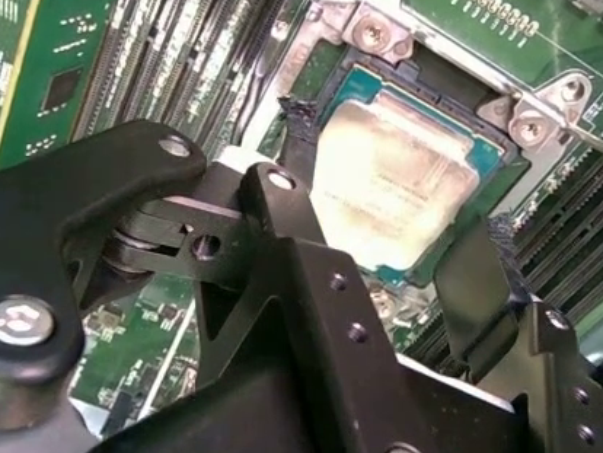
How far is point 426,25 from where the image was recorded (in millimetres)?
132

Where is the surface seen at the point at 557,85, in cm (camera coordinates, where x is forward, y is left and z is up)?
(13.8, -6.3, 3.5)

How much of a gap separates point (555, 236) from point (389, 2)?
3.23 inches

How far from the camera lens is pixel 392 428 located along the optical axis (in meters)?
0.065

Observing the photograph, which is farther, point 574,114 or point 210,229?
point 574,114

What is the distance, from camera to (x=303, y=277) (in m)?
0.083

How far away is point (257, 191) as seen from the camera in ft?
0.356

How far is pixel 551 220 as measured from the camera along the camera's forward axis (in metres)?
0.157

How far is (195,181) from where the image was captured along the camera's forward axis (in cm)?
10.6

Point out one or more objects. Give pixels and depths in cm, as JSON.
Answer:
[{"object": "cpu", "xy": [391, 172], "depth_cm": 14.9}, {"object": "socket", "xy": [369, 31], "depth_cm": 13.3}]

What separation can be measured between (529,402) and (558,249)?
0.086 m

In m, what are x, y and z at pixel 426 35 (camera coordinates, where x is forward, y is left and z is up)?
(0.131, -0.029, 0.044)

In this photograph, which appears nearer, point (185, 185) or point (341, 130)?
point (185, 185)

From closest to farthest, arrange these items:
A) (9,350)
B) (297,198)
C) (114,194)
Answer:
1. (9,350)
2. (114,194)
3. (297,198)

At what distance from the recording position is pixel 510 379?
102 millimetres

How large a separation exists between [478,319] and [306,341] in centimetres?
6.4

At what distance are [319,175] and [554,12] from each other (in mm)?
68

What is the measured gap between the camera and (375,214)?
157mm
